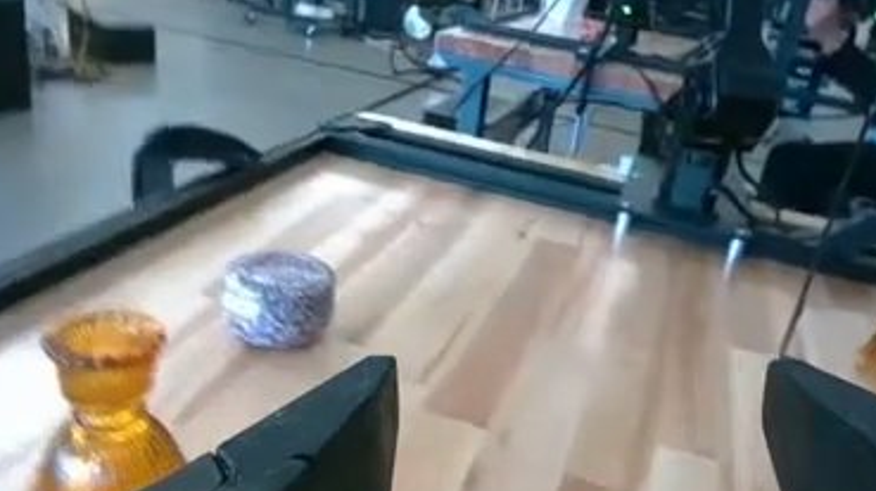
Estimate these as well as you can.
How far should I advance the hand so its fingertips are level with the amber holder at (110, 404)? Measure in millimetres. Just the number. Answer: 139
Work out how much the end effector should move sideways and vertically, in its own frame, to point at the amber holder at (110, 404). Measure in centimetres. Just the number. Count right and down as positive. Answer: -15.3, 7.9
